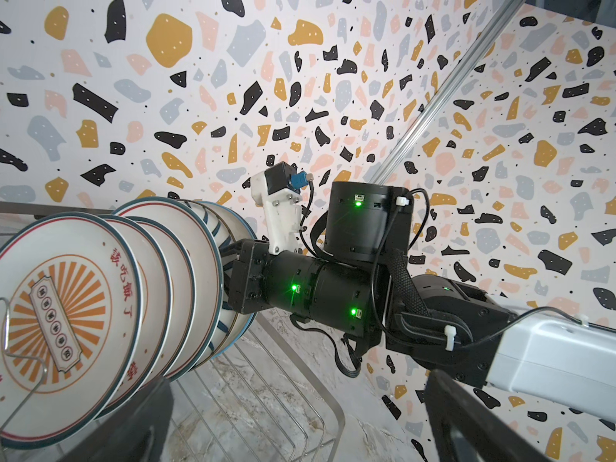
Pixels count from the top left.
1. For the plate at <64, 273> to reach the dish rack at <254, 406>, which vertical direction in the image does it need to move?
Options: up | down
down
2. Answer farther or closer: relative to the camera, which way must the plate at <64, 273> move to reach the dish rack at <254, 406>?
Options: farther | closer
farther
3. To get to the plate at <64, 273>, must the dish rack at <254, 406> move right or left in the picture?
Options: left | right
left
